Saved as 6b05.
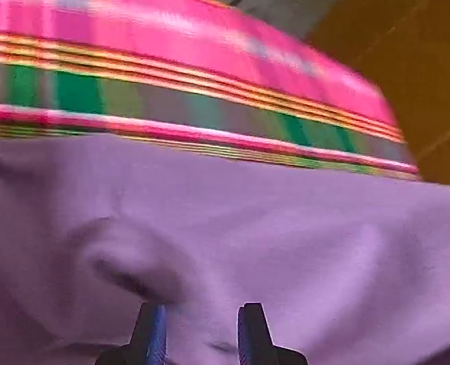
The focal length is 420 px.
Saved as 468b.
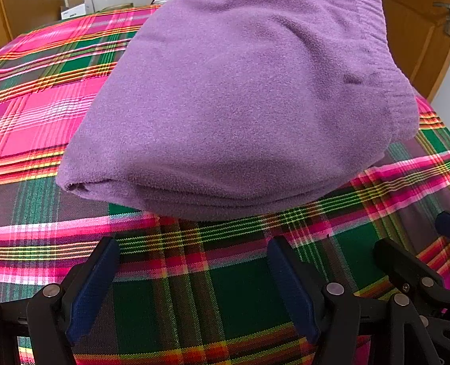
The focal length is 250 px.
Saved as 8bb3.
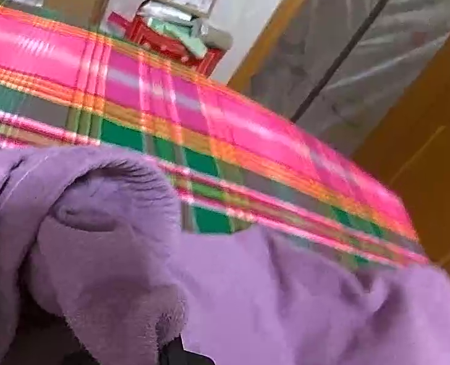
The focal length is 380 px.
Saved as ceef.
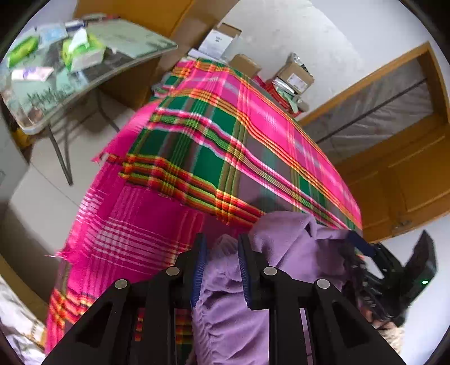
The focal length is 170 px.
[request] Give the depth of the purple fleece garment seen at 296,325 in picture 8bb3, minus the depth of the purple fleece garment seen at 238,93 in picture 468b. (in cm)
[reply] 10.8 centimeters
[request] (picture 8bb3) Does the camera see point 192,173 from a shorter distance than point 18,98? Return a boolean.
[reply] false
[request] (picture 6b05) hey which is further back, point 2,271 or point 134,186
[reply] point 134,186
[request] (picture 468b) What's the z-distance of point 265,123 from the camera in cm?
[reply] about 10.9 centimeters
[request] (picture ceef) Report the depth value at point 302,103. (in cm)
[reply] about 90.8 centimeters
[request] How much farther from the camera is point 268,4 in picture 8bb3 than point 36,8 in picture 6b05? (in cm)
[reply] 96.6 centimeters
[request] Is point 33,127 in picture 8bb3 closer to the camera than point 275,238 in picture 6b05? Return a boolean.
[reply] false
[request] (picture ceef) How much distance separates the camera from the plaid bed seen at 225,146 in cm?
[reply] about 20.7 centimeters
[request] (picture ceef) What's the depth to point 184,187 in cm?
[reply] about 15.9 centimeters
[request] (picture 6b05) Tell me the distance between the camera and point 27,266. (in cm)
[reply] about 17.0 centimeters
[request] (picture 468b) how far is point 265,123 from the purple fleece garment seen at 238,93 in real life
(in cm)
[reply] about 2.0 centimeters
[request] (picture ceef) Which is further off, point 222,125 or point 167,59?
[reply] point 167,59
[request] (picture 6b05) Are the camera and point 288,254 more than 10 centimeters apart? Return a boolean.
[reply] true
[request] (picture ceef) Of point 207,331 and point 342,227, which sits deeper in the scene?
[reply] point 342,227
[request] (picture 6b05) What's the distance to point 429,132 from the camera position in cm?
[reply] about 117.3 centimeters
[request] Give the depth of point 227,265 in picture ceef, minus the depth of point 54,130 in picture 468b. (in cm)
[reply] -3.4 centimeters
